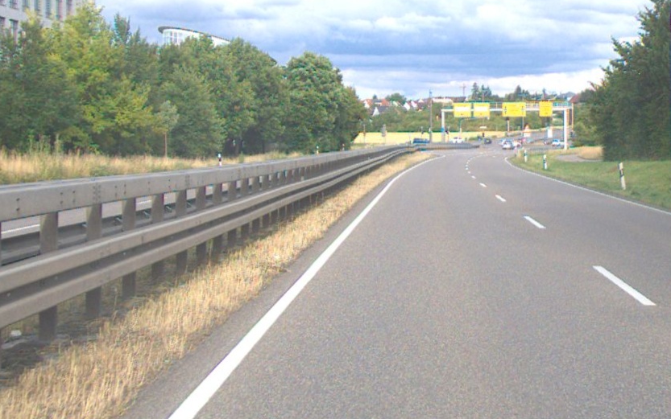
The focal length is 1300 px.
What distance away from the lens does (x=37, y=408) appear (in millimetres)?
7324

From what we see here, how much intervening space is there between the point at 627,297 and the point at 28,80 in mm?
64553

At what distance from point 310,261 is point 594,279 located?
4.00 m

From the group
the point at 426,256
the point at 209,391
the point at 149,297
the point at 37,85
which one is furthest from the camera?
the point at 37,85

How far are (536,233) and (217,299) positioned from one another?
11.4 m

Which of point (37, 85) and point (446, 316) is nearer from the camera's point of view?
point (446, 316)

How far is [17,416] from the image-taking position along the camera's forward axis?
7.11 m

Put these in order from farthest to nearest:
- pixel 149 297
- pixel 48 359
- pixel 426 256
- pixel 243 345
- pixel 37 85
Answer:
pixel 37 85 → pixel 426 256 → pixel 149 297 → pixel 243 345 → pixel 48 359

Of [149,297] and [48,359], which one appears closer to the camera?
[48,359]

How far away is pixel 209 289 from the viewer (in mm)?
12866

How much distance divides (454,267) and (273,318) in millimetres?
5203

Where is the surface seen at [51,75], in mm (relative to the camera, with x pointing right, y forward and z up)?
(-15730, 73894, 7176)

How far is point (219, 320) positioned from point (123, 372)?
9.20 ft

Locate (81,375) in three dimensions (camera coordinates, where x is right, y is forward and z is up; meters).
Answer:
(-1.53, 8.17, -0.96)

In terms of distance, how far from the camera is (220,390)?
826 cm

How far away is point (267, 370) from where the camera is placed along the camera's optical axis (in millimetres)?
8828

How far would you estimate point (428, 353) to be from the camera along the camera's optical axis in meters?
9.58

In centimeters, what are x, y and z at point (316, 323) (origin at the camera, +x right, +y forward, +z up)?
(-15, 1121, -92)

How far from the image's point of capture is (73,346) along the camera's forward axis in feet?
32.6

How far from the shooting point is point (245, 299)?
41.7 ft

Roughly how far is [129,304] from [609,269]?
20.8ft

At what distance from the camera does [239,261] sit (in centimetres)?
1639
